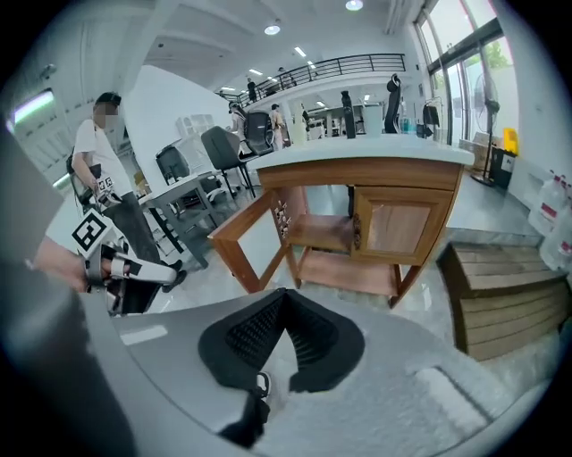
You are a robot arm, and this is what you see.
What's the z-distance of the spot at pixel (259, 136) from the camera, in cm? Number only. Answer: 160.0
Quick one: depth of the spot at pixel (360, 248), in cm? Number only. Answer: 42.5
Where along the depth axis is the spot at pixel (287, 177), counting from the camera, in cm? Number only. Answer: 38.1
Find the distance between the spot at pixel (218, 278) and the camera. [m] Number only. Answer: 0.997
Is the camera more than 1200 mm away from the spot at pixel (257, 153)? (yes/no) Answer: yes
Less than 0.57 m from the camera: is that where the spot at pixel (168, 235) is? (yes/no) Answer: no
